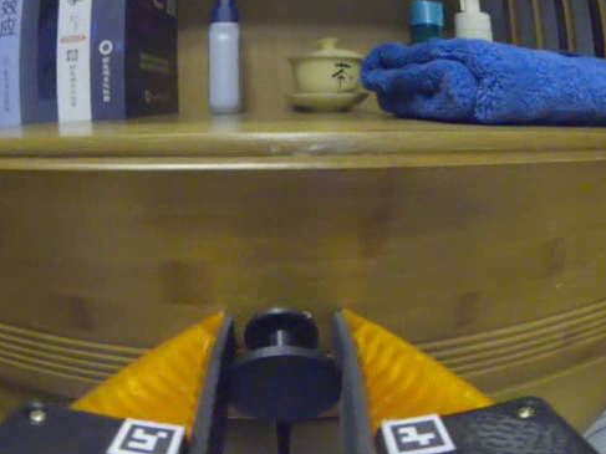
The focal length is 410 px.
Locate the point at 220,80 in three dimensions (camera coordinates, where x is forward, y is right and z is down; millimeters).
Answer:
(356, -78, -158)

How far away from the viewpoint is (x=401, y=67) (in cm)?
24.7

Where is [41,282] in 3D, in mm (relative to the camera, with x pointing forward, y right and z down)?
(136, -101, 30)

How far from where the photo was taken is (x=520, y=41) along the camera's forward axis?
1.142 feet

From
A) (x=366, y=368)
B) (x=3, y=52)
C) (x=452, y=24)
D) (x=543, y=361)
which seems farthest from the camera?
(x=452, y=24)

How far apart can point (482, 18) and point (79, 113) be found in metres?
0.428

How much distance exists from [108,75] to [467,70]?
0.280 metres

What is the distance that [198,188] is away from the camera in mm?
128

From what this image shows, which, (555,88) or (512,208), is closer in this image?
(512,208)

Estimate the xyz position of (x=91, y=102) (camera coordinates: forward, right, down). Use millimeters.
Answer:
(301, -183, -117)

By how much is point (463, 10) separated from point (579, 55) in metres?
0.220

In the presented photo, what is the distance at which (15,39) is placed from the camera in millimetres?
248

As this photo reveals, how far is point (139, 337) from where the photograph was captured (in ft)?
0.478

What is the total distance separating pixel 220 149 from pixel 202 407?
3.73 inches

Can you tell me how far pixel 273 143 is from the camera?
13.9 cm

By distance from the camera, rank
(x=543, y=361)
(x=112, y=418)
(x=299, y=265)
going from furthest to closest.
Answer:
(x=543, y=361)
(x=299, y=265)
(x=112, y=418)

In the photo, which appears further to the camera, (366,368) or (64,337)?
(64,337)

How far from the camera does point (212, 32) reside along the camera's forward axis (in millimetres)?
341

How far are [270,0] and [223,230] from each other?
0.419 meters

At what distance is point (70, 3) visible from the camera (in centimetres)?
26.2

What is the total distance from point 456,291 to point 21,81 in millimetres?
363

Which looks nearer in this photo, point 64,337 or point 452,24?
point 64,337

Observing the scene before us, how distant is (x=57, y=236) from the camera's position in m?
0.130
